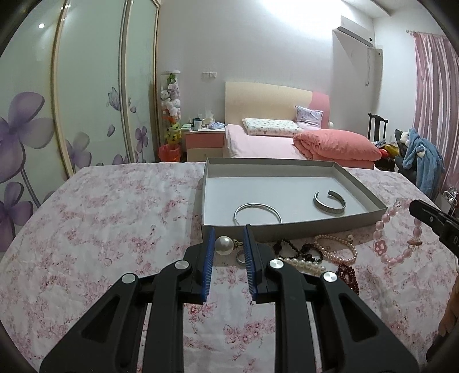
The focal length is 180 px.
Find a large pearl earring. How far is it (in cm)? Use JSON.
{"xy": [224, 245], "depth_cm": 11.9}
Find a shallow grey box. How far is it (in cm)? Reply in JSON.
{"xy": [290, 231], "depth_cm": 21.3}
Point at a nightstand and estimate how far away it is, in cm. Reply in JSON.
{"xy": [205, 142], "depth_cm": 197.2}
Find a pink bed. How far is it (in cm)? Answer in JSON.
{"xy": [267, 143], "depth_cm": 158.6}
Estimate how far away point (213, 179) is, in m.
0.36
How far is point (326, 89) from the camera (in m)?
2.03
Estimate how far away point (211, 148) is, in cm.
200.7
